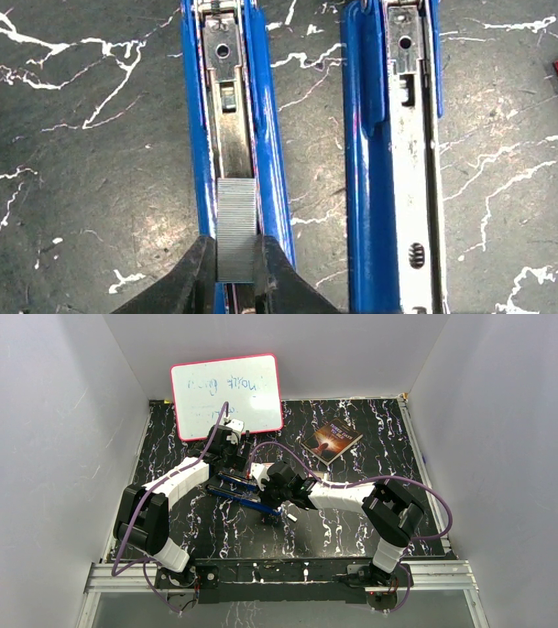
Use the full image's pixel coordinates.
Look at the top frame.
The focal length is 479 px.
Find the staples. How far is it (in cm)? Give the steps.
Location: (237, 230)
Edge pixels: (236, 178), (236, 282)
Size in pixels = 282 - 178 = 104 px
Physical size ≈ 3.3 cm
Distance = focal length × physical size / size in pixels = 479 × 3.3 / 104 = 15.2 cm
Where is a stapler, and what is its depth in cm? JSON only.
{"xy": [393, 140], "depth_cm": 15.7}
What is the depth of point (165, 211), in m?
0.189
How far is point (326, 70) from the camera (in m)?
0.185
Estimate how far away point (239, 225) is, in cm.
14.9
